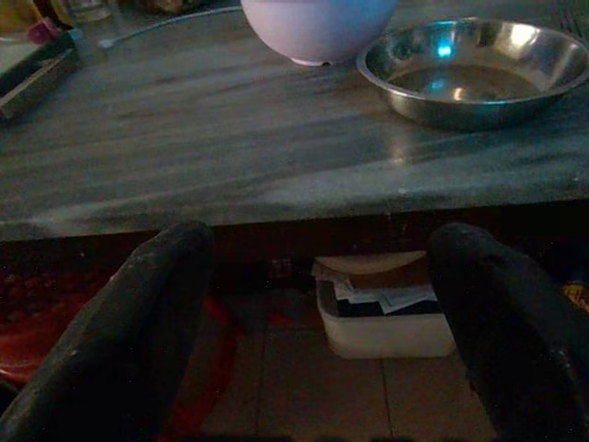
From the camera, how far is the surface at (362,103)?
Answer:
11.2 inches
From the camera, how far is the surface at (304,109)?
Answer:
11.5 inches
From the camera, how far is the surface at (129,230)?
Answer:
9.2 inches
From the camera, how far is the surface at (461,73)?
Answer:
11.4 inches
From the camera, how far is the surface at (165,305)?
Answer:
2.7 inches
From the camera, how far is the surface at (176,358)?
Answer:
2.9 inches
